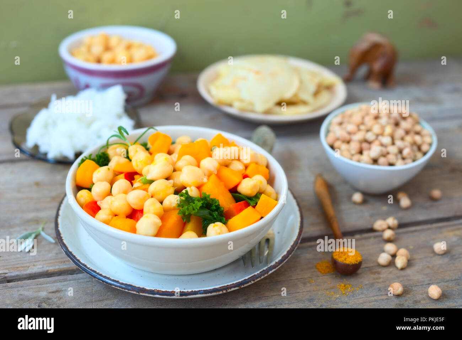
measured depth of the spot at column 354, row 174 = 56.5 centimetres
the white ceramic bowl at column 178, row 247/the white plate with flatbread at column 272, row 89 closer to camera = the white ceramic bowl
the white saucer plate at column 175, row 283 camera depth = 45.4 centimetres
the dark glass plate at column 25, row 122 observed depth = 63.6 centimetres
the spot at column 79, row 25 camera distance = 77.0 centimetres
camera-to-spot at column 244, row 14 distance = 82.0 centimetres
